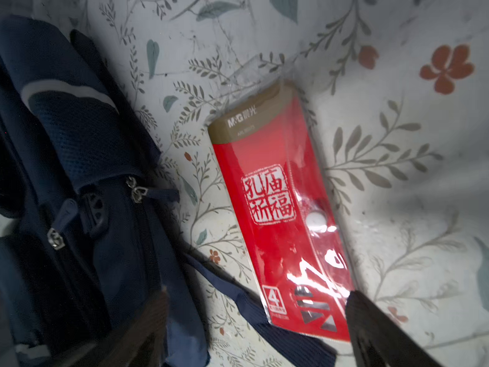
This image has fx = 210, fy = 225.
gripper tip distance to the red stationery packet at (281, 210): 6 cm.
